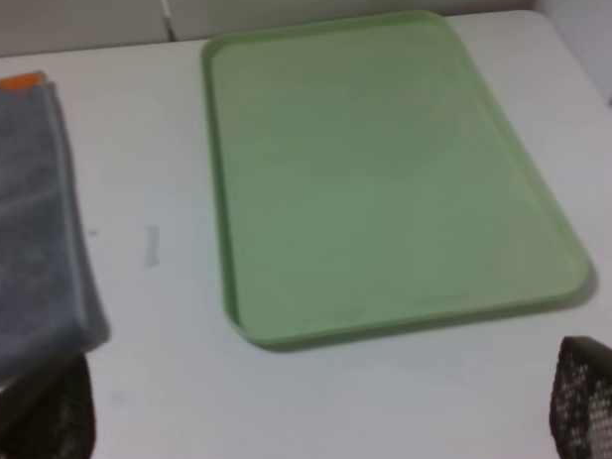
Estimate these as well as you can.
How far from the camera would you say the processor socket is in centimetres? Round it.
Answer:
I can't see the processor socket here.
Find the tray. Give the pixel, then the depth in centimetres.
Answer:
(381, 163), 50 cm
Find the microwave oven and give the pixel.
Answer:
I can't tell, because I don't see any microwave oven.
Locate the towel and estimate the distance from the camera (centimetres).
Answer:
(25, 221), 47 cm
